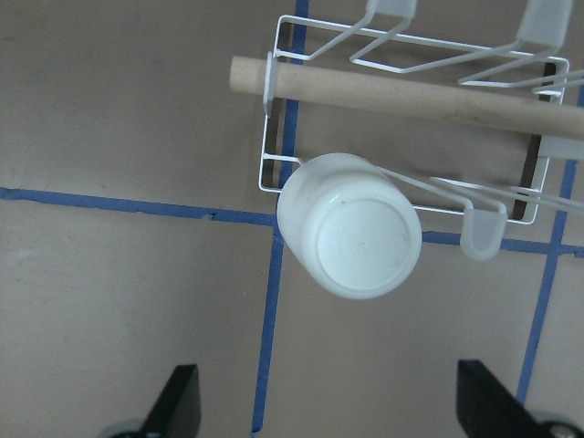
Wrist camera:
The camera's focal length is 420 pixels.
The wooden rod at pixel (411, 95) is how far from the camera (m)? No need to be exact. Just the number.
0.17
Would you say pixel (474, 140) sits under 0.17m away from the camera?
No
